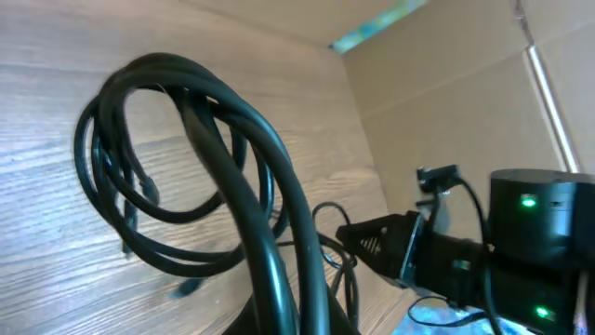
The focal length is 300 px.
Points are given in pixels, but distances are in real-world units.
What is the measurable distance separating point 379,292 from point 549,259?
60.3 cm

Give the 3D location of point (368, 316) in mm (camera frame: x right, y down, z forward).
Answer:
(165, 350, 709)

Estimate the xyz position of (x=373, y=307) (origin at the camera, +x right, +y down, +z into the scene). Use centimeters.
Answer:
(18.2, 33.9, 73.1)

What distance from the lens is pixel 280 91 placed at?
2.247ft

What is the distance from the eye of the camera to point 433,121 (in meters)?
0.799

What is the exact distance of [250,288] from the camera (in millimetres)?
496

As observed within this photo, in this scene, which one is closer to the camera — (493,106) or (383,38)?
(493,106)

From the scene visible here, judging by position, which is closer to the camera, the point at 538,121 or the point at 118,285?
the point at 118,285

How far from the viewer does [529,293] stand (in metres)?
0.230

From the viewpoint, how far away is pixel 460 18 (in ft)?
2.376

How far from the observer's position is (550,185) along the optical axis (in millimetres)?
211

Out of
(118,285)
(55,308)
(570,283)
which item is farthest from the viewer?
(118,285)

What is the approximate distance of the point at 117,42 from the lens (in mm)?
438

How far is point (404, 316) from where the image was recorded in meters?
0.830

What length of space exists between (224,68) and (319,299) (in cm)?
57.6

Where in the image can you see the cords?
(297, 317)

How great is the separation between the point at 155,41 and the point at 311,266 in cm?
52.4

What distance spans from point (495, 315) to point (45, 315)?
0.431 m
